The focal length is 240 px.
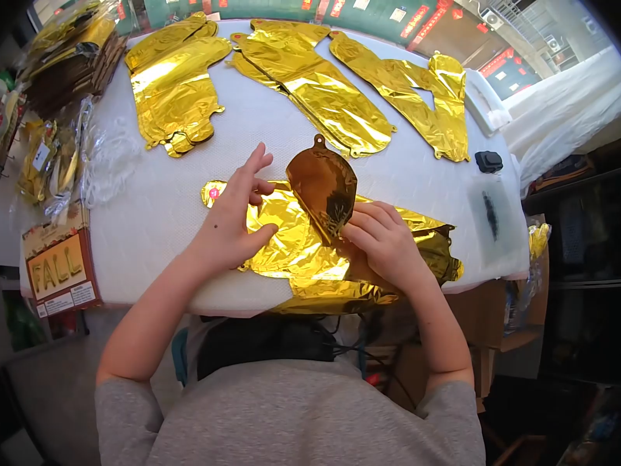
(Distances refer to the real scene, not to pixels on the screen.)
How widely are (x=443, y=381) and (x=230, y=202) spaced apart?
42.3cm

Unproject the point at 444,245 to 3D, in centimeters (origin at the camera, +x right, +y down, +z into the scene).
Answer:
(24.2, 2.0, 38.3)

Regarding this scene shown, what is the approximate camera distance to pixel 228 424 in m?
0.172

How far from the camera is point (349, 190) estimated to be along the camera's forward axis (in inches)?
10.90

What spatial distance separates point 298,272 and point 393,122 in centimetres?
32.8

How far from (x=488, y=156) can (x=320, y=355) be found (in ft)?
1.897

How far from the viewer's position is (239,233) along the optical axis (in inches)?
10.29

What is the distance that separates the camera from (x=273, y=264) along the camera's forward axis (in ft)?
1.022

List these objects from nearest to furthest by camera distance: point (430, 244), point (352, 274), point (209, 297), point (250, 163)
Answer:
point (250, 163), point (209, 297), point (352, 274), point (430, 244)

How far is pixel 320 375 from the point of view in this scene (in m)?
0.268

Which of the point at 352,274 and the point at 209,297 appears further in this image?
the point at 352,274

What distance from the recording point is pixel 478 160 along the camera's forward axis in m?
0.447

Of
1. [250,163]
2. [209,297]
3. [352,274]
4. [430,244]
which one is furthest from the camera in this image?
[430,244]

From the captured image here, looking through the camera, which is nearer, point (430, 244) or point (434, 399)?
point (434, 399)

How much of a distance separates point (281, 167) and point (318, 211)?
0.088 meters

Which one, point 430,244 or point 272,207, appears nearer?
point 272,207

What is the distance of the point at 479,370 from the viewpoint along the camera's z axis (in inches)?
23.63

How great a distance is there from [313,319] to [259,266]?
21.5 centimetres

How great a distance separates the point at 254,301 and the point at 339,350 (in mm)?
244

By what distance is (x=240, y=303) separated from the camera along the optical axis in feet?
0.996

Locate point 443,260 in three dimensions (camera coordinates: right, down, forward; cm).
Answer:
(24.0, 4.6, 38.0)

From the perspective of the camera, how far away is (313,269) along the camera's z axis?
1.060 ft

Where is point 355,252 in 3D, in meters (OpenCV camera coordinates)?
(0.065, 0.027, 0.344)
